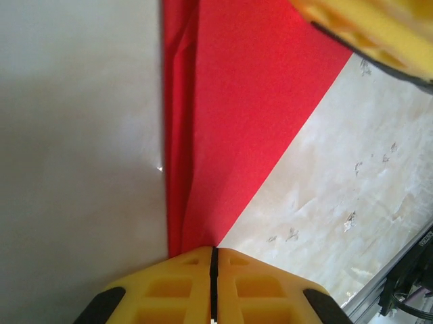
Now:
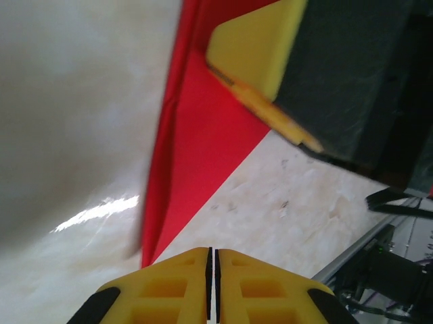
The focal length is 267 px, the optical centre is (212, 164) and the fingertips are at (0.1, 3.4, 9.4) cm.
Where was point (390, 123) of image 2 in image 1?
out of view
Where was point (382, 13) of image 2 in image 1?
out of view
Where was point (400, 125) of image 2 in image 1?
out of view
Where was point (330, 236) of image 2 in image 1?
[389, 239]
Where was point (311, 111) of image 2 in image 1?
out of view
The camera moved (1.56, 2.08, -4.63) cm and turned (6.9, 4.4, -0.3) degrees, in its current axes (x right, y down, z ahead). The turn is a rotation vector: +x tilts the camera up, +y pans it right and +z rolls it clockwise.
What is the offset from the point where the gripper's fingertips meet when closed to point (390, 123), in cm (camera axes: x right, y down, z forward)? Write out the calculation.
Same point in image 1: out of view, so can't triangulate
Estimated depth ≈ 9.4 cm
Right of the camera = (x − centre x) × depth ÷ focal length = (390 − 212) × 9.4 ÷ 267 = 6.3 cm
Down from the camera = (y − centre y) × depth ÷ focal length = (123 − 164) × 9.4 ÷ 267 = -1.4 cm
Offset = (right, down, depth) − fingertips = (6.3, -1.4, 9.4) − (0.1, 3.4, 9.4) = (6.2, -4.8, 0.0) cm
Between the fingers? no
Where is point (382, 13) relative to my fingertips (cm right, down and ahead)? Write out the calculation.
Same point in image 1: out of view, so can't triangulate
Estimated depth ≈ 8.3 cm
Right of the camera = (x − centre x) × depth ÷ focal length = (382 − 212) × 8.3 ÷ 267 = 5.3 cm
Down from the camera = (y − centre y) × depth ÷ focal length = (13 − 164) × 8.3 ÷ 267 = -4.7 cm
Offset = (right, down, depth) − fingertips = (5.3, -4.7, 8.3) − (0.1, 3.4, 9.4) = (5.2, -8.1, -1.1) cm
Between the fingers? no
